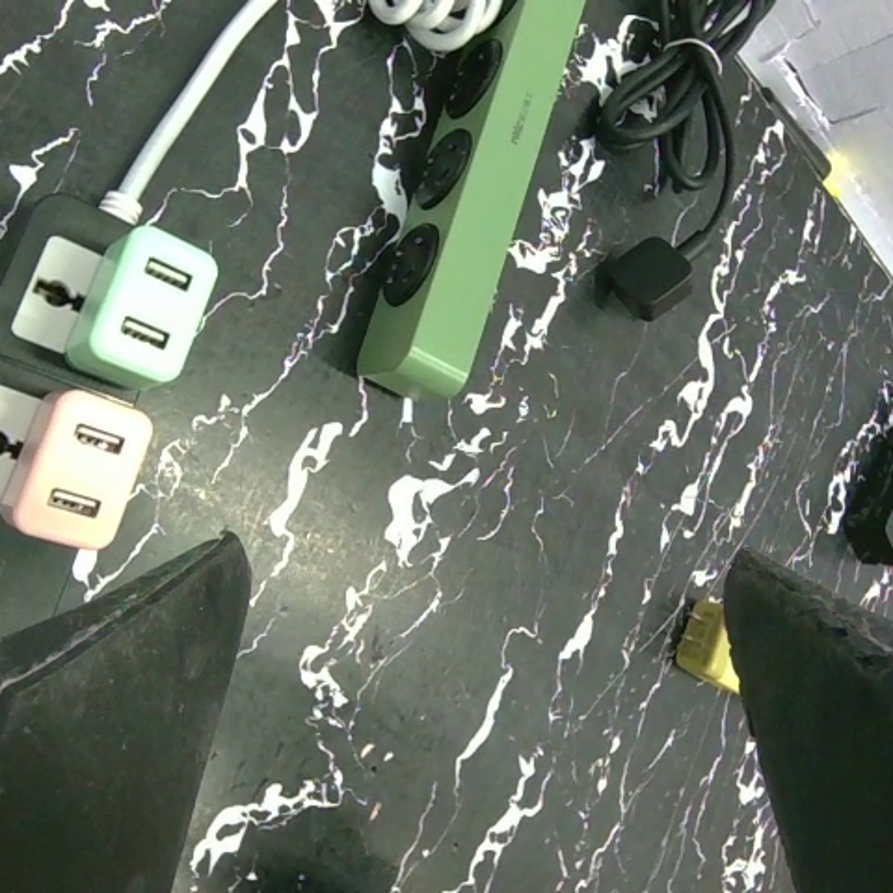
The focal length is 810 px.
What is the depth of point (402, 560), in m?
0.357
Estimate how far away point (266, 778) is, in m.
0.322
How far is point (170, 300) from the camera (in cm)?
22.3
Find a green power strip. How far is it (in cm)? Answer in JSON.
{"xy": [438, 293], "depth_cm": 31.1}
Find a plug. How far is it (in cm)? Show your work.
Location: (86, 445)
Opposite edges: (50, 539), (103, 398)
Size in the image = √((103 − 50)² + (539 − 398)²) = 151 px
Physical size ≈ 3.9 cm
Depth = focal length × physical size ÷ size in the image = 810 × 3.9 ÷ 151 = 20.9 cm
